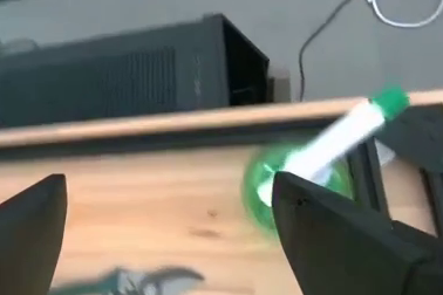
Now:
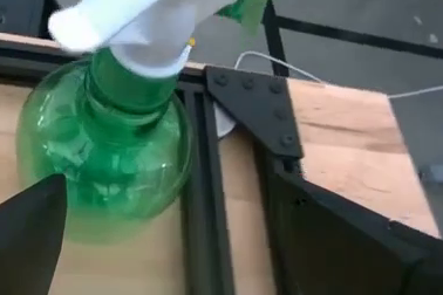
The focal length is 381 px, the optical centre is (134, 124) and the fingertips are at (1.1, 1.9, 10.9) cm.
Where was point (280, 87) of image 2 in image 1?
[436, 115]
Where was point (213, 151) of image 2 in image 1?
[376, 177]
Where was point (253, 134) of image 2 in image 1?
[411, 160]
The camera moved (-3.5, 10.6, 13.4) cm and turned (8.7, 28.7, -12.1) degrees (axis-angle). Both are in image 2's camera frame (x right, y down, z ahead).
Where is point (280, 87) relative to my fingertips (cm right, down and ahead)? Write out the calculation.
Match in image 1: (436, 115)
Lens distortion: small
Corrected for the turn = (436, 115) rotated by (-8.7, -28.7, 12.1) degrees = (193, 203)
Shift in y = 203 - 87 = 116 px
Pixels from centre = 203 - 124 = 79 px
Depth = (focal length · move down - pixels from centre · move ahead) / shift = (381 · 10.6 - 79 · 13.4) / 116 = (4038.6 - 1058.6) / 116 = 2980 / 116 = 25.7 cm
Right of the camera = (x - centre x) · depth / focal length = (280 - 134) · 25.7 / 381 = 9.8 cm
Down from the camera = (y - centre y) · depth / focal length = (87 - 124) · 25.7 / 381 = -2.5 cm
From the fingertips = (right, down, depth) - fingertips = (9.8, -2.5, 25.7) - (1.1, 1.9, 10.9) = (8.7, -4.4, 14.8) cm
Between the fingers? no
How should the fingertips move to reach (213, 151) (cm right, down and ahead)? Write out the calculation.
Match in image 1: (376, 177)
Lens distortion: small
Corrected for the turn = (376, 177) rotated by (-8.7, -28.7, 12.1) degrees = (144, 251)
Shift in y = 251 - 151 = 100 px
Pixels from centre = 251 - 124 = 127 px
Depth = (focal length · move down - pixels from centre · move ahead) / shift = (381 · 10.6 - 127 · 13.4) / 100 = (4038.6 - 1701.8) / 100 = 2336.8 / 100 = 23.4 cm
Right of the camera = (x - centre x) · depth / focal length = (213 - 134) · 23.4 / 381 = 4.9 cm
Down from the camera = (y - centre y) · depth / focal length = (151 - 124) · 23.4 / 381 = 1.7 cm
From the fingertips = (right, down, depth) - fingertips = (4.9, 1.7, 23.4) - (1.1, 1.9, 10.9) = (3.8, -0.2, 12.5) cm
Between the fingers? no
